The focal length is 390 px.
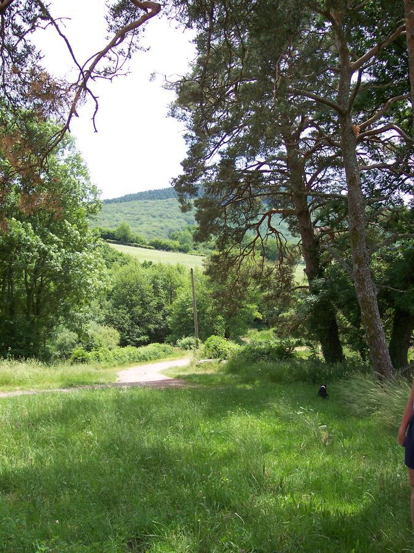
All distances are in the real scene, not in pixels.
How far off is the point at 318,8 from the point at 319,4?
0.90 m

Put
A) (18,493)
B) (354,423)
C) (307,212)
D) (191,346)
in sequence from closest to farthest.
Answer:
(18,493)
(354,423)
(307,212)
(191,346)

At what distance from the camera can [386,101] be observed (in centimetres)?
1331

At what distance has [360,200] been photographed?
401 inches

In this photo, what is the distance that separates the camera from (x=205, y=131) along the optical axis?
10695 mm

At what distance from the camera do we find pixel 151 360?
35781mm

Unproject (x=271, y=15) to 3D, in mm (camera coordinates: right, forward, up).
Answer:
(962, 5887, 3916)

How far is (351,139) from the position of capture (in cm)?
1046

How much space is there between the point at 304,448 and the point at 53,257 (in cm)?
2289

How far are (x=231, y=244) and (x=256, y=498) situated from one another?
13825 mm

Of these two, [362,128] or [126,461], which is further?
[362,128]

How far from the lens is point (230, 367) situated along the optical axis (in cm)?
2041

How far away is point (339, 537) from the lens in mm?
3018

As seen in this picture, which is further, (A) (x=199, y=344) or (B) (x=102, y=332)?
(B) (x=102, y=332)

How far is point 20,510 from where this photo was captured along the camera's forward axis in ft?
11.3

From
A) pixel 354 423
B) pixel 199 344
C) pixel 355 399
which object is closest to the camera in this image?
pixel 354 423

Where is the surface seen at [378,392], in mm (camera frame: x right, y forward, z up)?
(3629, 8305, -2447)

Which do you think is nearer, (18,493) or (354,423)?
(18,493)

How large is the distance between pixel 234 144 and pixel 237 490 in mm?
10457

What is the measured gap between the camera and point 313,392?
1094cm

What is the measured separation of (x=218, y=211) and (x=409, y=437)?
1299 cm

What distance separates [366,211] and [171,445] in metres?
12.6

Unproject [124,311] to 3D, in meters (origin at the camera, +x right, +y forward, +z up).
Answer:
(-13.29, 63.69, -5.72)
